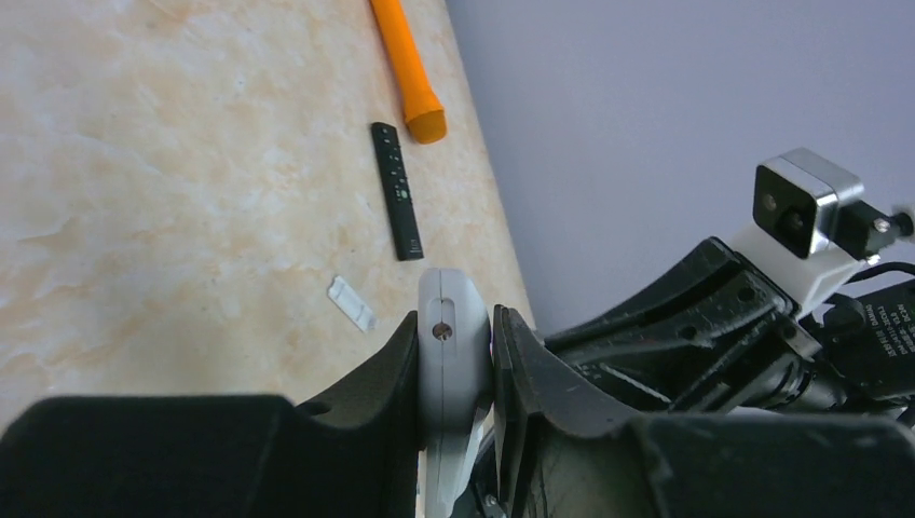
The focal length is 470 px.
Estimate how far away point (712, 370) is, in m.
0.234
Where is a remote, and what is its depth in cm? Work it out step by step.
Position in the image: (388, 157)
Edge pixels: (382, 123), (410, 259)
Span in the image = √((410 − 382)² + (259 − 123)²) = 139 px
Physical span ≈ 15.0 cm
Depth = focal length × physical span / span in the image = 470 × 15.0 / 139 = 50.7 cm
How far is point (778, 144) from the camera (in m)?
0.674
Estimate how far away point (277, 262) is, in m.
0.353
